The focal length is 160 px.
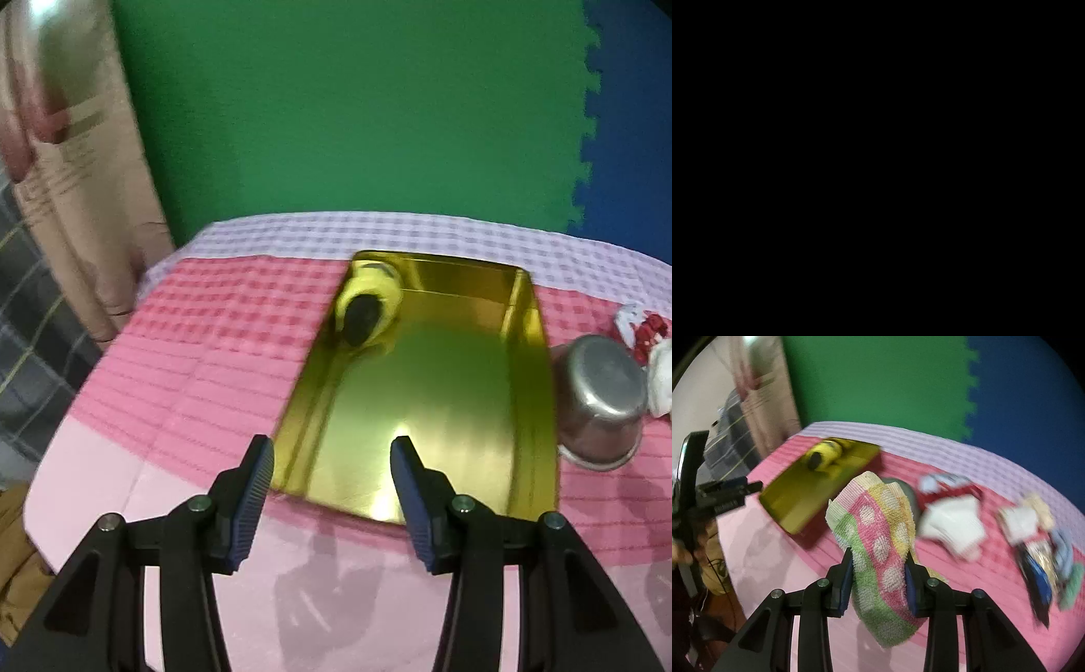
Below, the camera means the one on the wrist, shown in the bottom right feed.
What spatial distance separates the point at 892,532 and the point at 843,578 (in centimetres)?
4.7

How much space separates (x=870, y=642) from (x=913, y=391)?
550mm

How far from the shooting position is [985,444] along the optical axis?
335 millimetres

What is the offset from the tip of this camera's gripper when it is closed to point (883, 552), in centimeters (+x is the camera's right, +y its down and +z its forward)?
(0.2, -0.9, -2.4)

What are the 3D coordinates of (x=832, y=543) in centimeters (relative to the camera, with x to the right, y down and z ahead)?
(-7.4, 5.2, 24.6)

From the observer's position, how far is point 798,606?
0.063 meters

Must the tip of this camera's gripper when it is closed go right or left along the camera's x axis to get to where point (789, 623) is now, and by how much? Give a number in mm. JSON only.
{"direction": "left", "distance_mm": 47}

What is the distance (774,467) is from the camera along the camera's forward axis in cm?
42.6

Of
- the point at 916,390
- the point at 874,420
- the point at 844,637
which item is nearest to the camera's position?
the point at 844,637

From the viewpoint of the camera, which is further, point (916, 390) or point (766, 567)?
point (916, 390)

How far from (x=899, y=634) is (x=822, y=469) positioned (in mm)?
366

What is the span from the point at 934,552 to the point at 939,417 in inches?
14.29

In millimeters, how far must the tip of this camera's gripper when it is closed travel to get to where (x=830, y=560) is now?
130

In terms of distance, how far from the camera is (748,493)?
0.551ft

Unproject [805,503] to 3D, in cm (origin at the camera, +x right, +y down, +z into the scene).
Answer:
(-15.3, -1.7, 31.0)

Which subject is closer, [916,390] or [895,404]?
[916,390]

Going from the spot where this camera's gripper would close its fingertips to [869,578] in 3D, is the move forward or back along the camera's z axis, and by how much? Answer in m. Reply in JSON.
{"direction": "back", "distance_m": 0.028}

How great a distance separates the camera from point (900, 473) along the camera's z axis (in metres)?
0.323

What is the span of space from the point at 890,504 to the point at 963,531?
12.7 centimetres

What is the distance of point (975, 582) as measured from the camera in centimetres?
17.9

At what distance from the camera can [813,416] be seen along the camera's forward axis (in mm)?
646

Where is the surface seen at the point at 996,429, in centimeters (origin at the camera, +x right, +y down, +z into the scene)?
(30.1, -20.9, 28.2)

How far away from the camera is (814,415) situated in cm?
63.6

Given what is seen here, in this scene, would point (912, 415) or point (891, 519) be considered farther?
point (912, 415)

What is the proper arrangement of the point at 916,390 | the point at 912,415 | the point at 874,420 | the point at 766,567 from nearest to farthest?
the point at 766,567 < the point at 916,390 < the point at 912,415 < the point at 874,420

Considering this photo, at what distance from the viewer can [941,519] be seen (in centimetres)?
20.0

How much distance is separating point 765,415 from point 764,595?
0.667m
